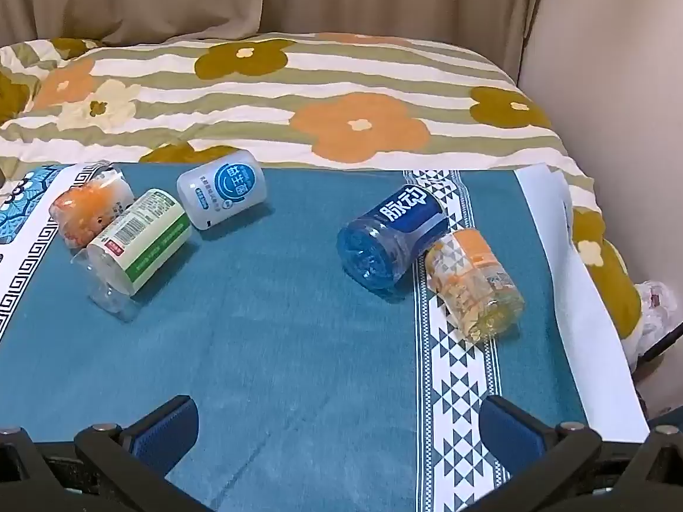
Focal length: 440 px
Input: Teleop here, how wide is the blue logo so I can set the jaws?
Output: It's about 0.037 m across.
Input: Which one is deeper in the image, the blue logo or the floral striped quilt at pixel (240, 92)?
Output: The floral striped quilt is the more distant one.
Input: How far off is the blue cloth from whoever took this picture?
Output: It's about 0.338 m away.
